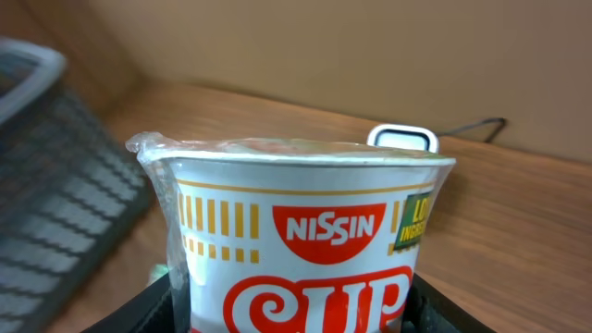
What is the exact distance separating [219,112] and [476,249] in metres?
0.56

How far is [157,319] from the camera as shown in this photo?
0.07 metres

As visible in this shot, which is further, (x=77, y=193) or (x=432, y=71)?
(x=77, y=193)

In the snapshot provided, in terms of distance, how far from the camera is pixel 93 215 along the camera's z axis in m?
0.49

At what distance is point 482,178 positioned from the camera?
42.9 centimetres

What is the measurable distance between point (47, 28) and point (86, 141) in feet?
1.51

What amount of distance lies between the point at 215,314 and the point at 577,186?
50.7 centimetres

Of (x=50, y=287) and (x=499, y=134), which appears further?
(x=50, y=287)

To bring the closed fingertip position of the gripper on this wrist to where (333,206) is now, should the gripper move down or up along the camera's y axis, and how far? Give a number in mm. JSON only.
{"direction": "up", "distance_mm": 27}

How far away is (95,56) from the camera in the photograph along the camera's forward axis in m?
0.79

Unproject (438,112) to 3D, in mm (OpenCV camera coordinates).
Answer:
(226, -83, 463)

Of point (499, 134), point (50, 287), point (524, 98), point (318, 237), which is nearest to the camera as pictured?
point (318, 237)

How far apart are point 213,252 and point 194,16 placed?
2.041ft

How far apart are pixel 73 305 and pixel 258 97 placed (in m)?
0.52

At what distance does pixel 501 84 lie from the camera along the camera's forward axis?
0.37 meters

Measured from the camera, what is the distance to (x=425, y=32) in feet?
1.22

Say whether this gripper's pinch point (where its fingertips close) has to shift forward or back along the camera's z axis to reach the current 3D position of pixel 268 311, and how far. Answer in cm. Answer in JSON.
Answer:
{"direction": "back", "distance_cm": 3.4}

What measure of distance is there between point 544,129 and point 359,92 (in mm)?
263

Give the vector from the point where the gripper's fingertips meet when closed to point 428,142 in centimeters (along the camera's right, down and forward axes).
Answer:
(17.7, -6.4, 29.5)

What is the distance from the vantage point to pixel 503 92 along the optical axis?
38.2 centimetres

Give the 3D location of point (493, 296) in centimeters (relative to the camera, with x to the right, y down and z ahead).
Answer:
(23.2, 15.2, 34.4)

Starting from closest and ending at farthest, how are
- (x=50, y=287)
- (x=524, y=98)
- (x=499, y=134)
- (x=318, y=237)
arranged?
(x=318, y=237) → (x=524, y=98) → (x=499, y=134) → (x=50, y=287)

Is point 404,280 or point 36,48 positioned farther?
point 36,48

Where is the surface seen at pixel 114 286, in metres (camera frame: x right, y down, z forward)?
(-0.294, 0.198, 0.489)

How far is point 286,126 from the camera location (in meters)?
0.60

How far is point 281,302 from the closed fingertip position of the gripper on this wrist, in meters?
0.04

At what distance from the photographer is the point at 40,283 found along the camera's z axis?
453 mm
